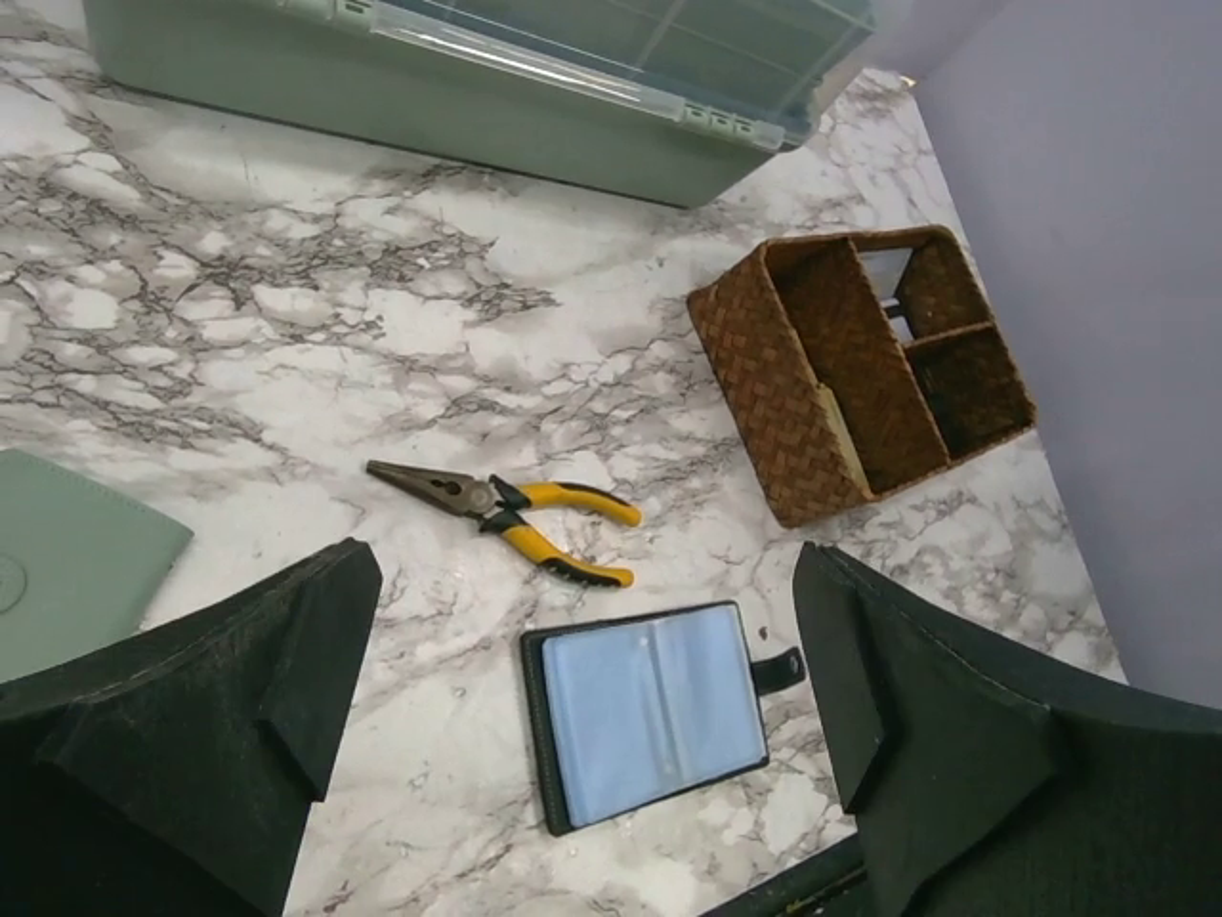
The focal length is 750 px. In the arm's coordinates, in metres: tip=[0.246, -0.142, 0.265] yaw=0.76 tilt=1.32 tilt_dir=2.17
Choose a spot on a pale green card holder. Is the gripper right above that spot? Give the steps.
Pale green card holder: at (86, 553)
Where the gripper would land: (322, 689)
Error right in the image ~ -0.103 m
Error up in the image ~ 0.045 m
Image right, in the arm's axes = (cos(yaw), sin(yaw)) = (cos(0.76), sin(0.76)) = (0.725, 0.689)
Image up, in the arm's axes = (-sin(yaw), cos(yaw)) = (-0.689, 0.725)
Move = error right * image right + error up * image up = -0.103 * (0.725, 0.689) + 0.045 * (-0.689, 0.725) = (-0.106, -0.038) m
Target = tip + move = (0.246, -0.142) + (-0.106, -0.038) = (0.140, -0.180) m
Length of the move = sqrt((-0.106)**2 + (-0.038)**2) = 0.113 m
Lined up (within 0.02 m)? 0.113 >= 0.02, so no
